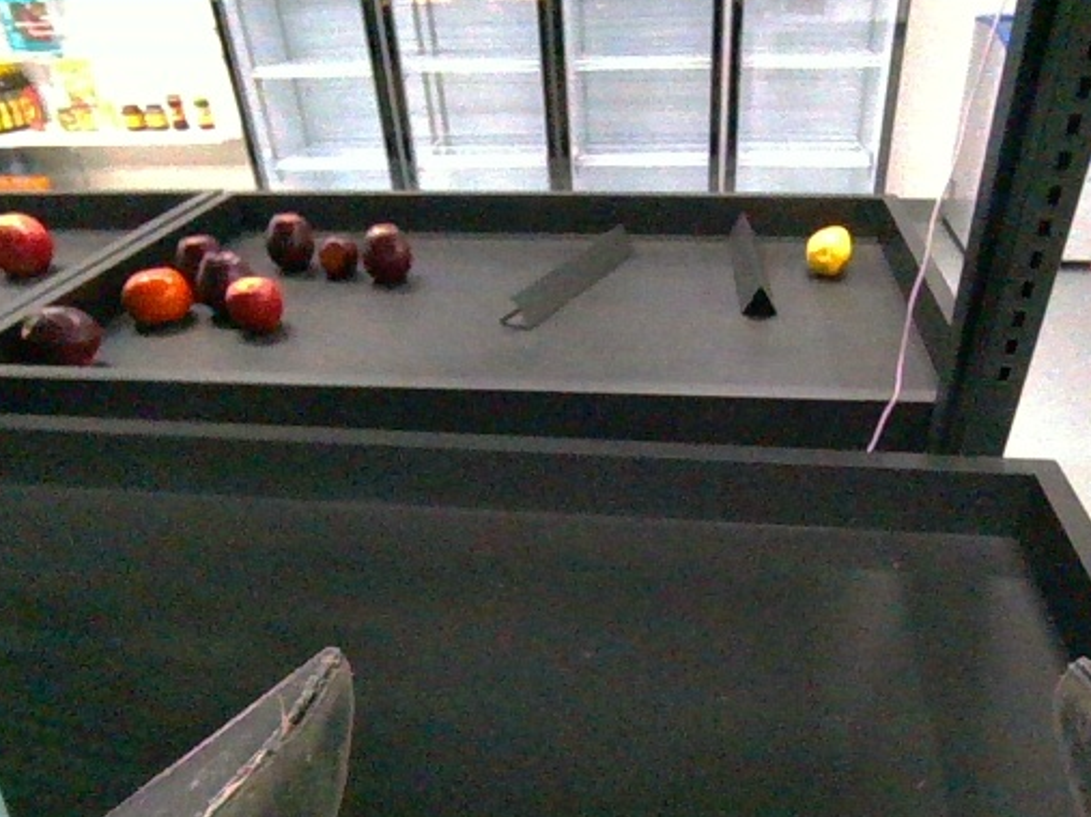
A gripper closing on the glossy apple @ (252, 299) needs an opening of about 7.1cm.
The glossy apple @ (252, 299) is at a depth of 117.0cm.
